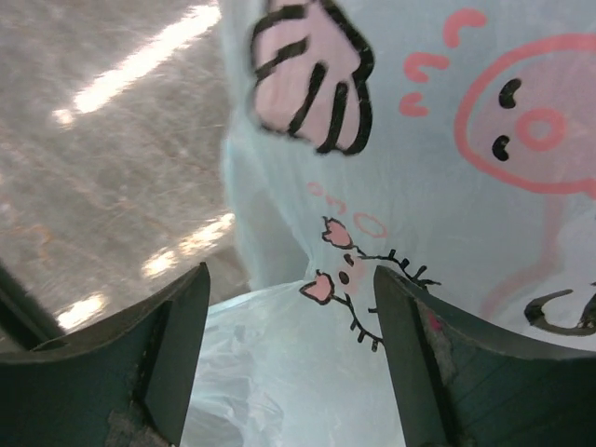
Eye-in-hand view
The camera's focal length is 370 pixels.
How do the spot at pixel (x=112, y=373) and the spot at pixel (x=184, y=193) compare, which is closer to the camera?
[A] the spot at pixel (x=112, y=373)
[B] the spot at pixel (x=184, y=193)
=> [A]
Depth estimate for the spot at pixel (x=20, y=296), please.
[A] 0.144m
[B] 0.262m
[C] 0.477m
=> [B]
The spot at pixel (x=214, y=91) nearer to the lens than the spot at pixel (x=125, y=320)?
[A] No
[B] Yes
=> [A]
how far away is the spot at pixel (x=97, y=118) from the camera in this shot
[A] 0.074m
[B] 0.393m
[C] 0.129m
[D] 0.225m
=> [D]
